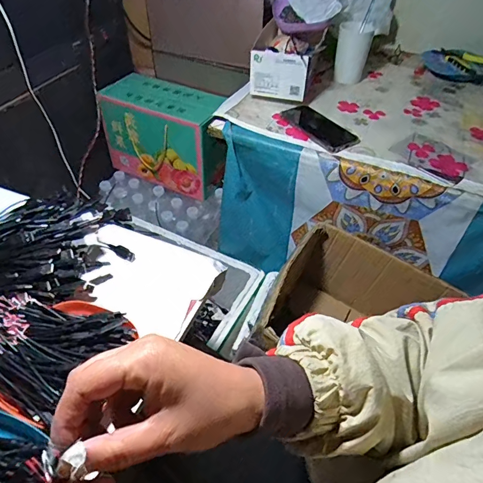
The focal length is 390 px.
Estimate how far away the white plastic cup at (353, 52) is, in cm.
93.2
